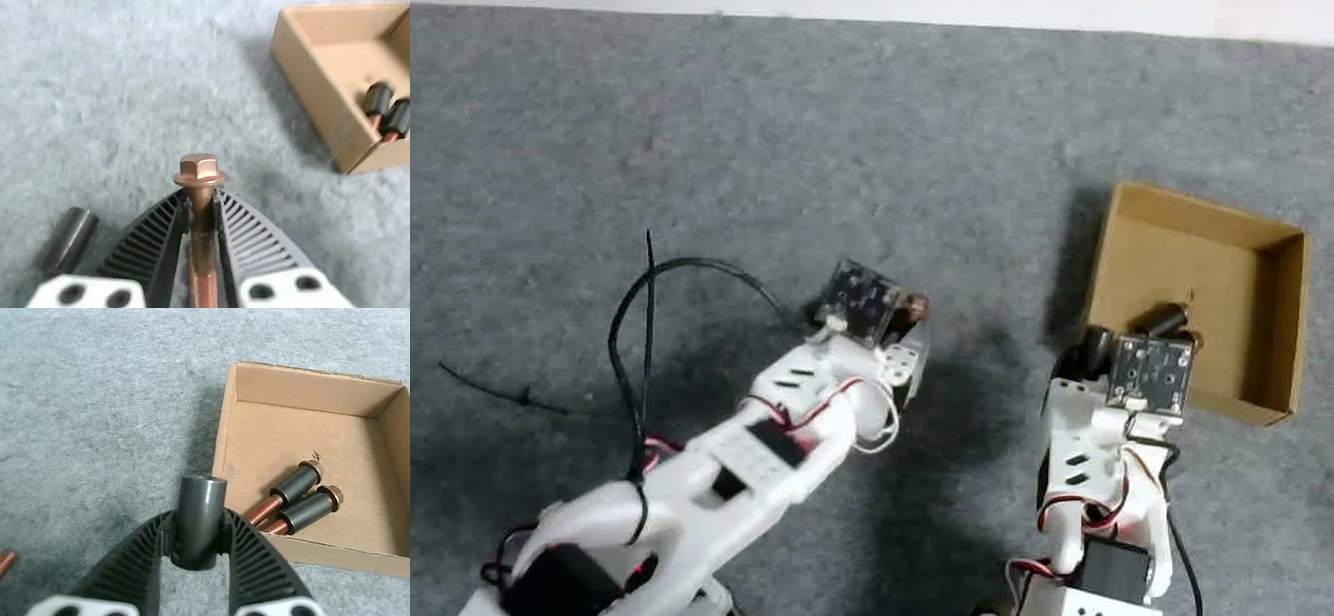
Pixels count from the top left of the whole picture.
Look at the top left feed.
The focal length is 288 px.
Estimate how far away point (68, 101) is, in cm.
21.2
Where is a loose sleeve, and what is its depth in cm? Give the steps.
Pixel: (67, 240)
Opposite edges: (52, 237), (83, 252)
Size in pixels = √((83 − 52)² + (252 − 237)²) = 34 px
True size ≈ 1.7 cm
Distance from the camera = focal length × true size / size in pixels = 288 × 1.7 / 34 = 14.4 cm
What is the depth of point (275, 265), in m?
0.084
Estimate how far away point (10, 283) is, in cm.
14.3
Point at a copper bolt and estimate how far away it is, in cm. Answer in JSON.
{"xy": [199, 169], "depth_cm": 11.4}
